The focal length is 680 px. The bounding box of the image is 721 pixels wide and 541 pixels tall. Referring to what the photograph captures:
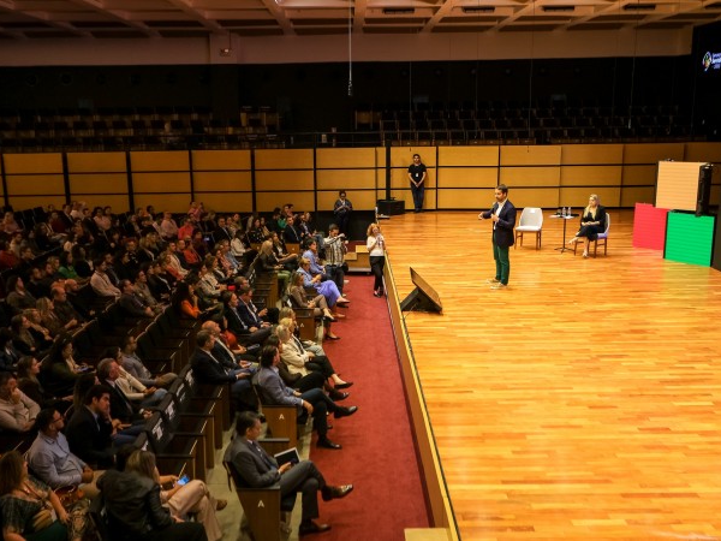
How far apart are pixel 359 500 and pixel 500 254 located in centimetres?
425

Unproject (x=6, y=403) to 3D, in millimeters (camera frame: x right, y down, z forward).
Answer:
(-2740, 1029, 5320)

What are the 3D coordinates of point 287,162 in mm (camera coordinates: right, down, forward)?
(-1734, -2573, 16217)

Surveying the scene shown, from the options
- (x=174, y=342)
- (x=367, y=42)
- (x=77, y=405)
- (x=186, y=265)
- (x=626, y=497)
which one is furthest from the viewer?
(x=367, y=42)

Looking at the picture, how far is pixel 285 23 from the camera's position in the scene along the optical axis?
16.8 meters

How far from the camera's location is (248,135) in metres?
16.8

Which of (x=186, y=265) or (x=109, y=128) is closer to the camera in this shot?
(x=186, y=265)

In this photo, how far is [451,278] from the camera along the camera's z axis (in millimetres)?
9403

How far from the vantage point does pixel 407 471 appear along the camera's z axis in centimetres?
598

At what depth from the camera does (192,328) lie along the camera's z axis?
8001 mm

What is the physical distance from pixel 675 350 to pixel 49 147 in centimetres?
1517

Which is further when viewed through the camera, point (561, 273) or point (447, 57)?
point (447, 57)

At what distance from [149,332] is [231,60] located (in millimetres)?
13561

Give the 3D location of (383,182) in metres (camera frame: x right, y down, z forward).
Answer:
(0.56, -2.09, 16.01)

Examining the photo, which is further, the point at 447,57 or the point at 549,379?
the point at 447,57

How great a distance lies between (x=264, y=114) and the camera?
19.1 meters

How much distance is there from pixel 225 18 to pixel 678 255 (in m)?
11.4

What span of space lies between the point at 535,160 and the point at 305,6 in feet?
20.1

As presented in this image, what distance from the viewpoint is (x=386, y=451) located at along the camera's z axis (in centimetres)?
635

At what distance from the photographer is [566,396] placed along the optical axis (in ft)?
18.4

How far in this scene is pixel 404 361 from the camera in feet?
23.7

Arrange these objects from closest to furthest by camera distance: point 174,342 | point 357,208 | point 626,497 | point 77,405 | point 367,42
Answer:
1. point 626,497
2. point 77,405
3. point 174,342
4. point 357,208
5. point 367,42

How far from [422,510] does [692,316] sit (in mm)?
4238
